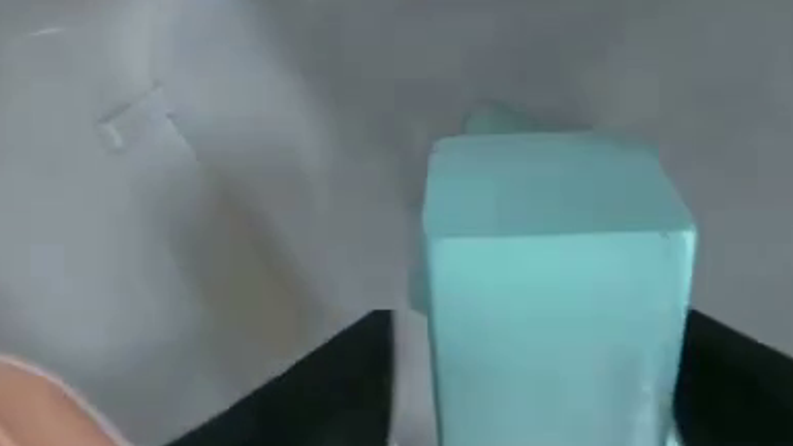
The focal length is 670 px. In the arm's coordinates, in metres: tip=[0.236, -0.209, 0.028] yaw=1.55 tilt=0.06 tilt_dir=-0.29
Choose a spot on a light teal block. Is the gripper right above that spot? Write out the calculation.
Light teal block: at (558, 226)
Where the gripper would land: (538, 334)
Offset right in the image ≈ -0.001 m
Offset up in the image ≈ 0.029 m
Image right, in the arm's axes = (cos(yaw), sin(yaw)) = (cos(1.55), sin(1.55)) = (0.021, 1.000)
Image up, in the arm's axes = (-sin(yaw), cos(yaw)) = (-1.000, 0.021)
Move = offset right * image right + offset up * image up = -0.001 * (0.021, 1.000) + 0.029 * (-1.000, 0.021) = (-0.029, 0.000) m
Target = tip + move = (0.236, -0.209) + (-0.029, 0.000) = (0.207, -0.209) m
Distance to move = sqrt((-0.029)^2 + 0.000^2) = 0.029 m
Lined up (within 0.02 m)? 0.029 >= 0.02, so no
